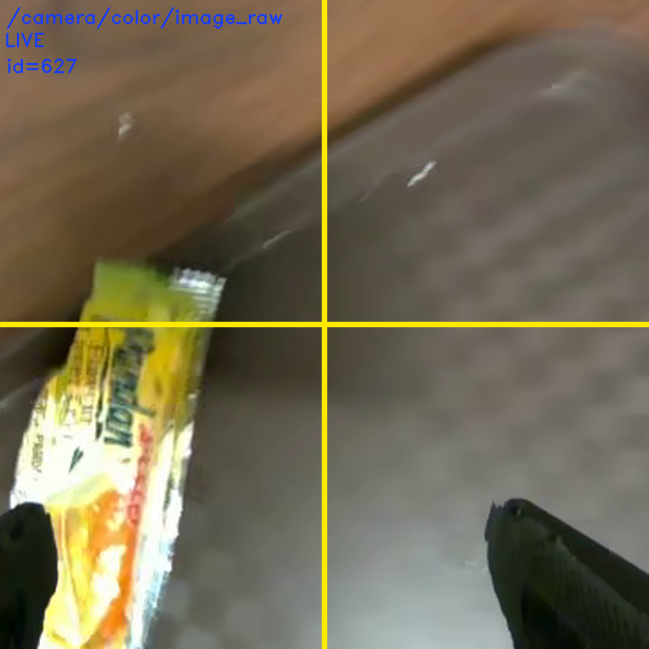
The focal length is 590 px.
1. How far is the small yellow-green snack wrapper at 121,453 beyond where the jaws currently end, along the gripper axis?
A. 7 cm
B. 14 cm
A
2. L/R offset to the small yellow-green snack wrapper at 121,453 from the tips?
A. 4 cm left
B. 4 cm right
A
